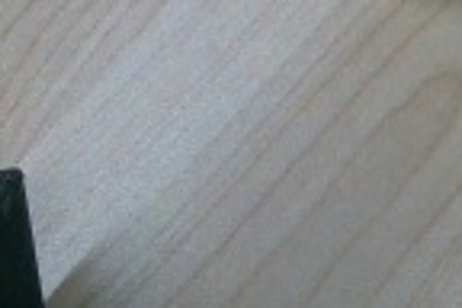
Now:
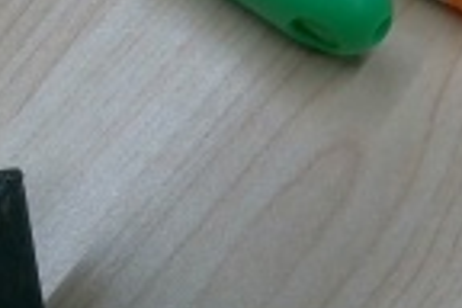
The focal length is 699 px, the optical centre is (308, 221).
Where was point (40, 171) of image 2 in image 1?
[160, 89]
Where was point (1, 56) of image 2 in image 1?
out of view
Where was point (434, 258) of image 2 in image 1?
out of view
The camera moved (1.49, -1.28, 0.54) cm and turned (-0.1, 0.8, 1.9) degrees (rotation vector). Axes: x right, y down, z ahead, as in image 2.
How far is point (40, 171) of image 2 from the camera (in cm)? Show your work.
Match in image 1: (160, 89)
Lens distortion: small
Without the rotation = (160, 89) rotated by (0.1, -0.8, -1.9) degrees = (145, 92)
Disparity in x = 145 − 40 = 105 px
Pixels from centre = 145 − 308 = -163 px
Depth = (focal length × move right − pixels from centre × move ahead) / disparity = (699 × 1.49 − (-163) × 0.54) / 105 = (1041.51 − (-88.02)) / 105 = 1129.53 / 105 = 10.8 cm
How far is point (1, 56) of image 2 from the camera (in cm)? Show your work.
Match in image 1: out of view, so can't triangulate
Estimated depth ≈ 11.4 cm
